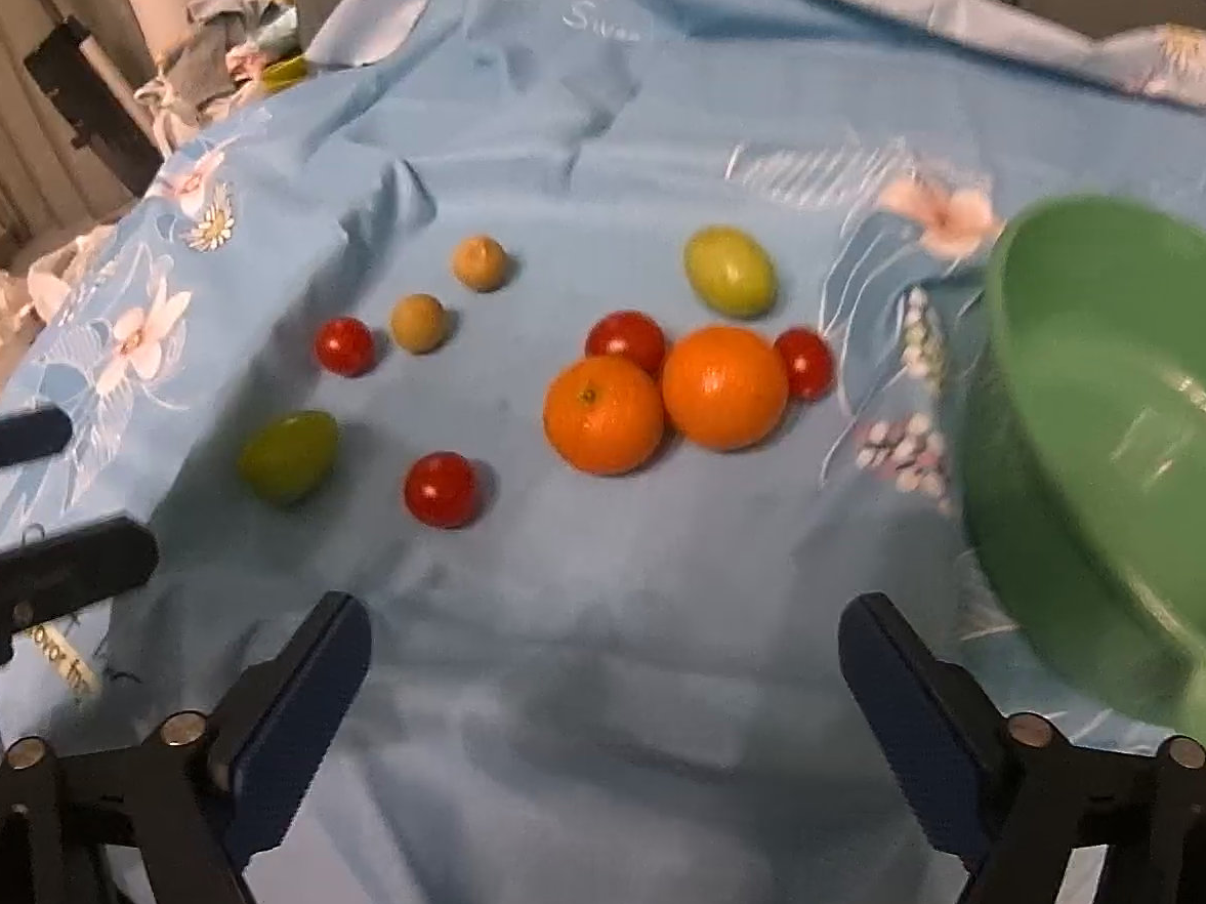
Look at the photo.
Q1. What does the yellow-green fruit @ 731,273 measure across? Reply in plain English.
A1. That'd be about 0.046 metres.

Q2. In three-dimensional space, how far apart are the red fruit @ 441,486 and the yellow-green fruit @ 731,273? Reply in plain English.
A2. Best guess: 0.145 metres.

